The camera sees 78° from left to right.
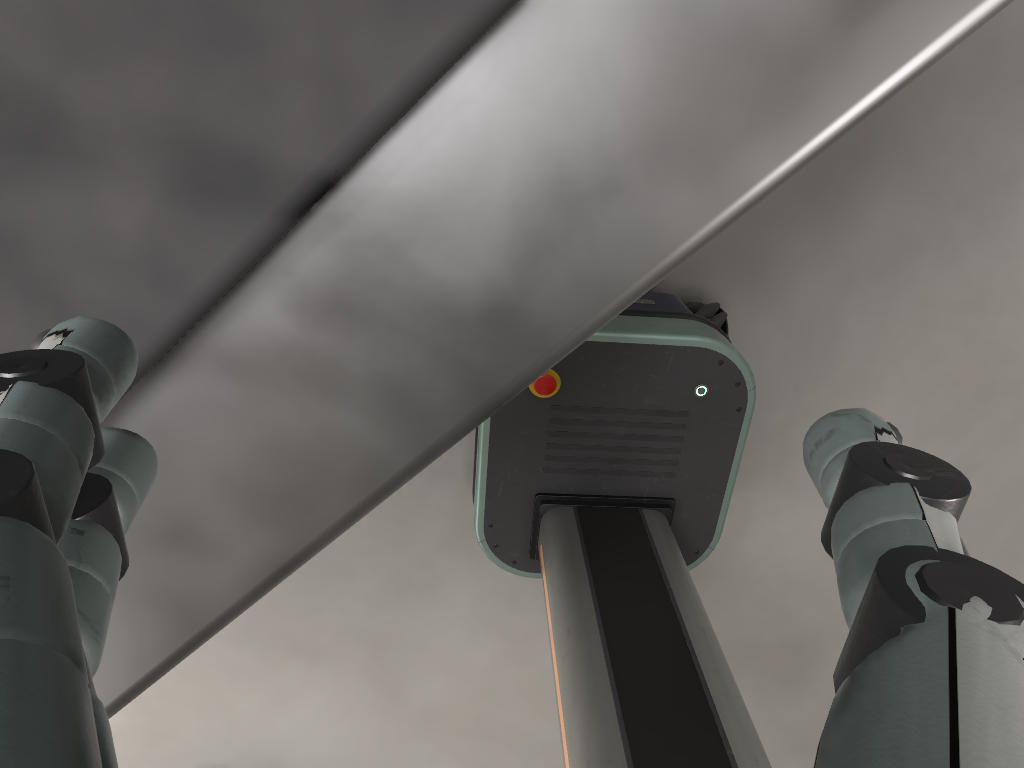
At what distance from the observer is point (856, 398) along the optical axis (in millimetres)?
1253

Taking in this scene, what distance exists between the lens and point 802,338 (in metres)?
1.193

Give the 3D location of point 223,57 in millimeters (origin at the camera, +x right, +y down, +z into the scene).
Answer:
(-80, -90, 175)

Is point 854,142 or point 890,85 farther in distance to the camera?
point 854,142

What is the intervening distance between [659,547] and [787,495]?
556 mm

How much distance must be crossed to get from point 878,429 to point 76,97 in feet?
0.721

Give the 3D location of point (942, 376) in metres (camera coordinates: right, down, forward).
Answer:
(0.843, -0.015, 1.240)

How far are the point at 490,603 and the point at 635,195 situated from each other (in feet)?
4.460

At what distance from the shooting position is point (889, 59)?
0.195 m

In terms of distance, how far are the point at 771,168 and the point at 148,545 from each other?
27.8 cm

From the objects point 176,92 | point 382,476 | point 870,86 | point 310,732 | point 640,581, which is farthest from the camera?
point 310,732

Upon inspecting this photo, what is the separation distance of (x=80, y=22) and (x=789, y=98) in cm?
20.5

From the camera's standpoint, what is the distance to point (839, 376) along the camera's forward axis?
4.038ft

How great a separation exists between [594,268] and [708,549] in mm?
970

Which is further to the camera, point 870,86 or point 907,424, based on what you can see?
point 907,424

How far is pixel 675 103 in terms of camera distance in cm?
19.8

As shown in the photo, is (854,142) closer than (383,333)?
No

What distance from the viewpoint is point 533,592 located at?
1.435 meters

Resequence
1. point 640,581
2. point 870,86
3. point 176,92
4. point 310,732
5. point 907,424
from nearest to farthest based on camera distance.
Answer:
point 176,92 → point 870,86 → point 640,581 → point 907,424 → point 310,732

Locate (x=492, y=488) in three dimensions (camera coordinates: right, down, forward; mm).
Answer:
(-31, 167, 1010)

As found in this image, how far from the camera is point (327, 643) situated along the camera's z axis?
4.844ft

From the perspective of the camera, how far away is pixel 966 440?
1305 mm

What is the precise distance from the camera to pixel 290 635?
57.54 inches
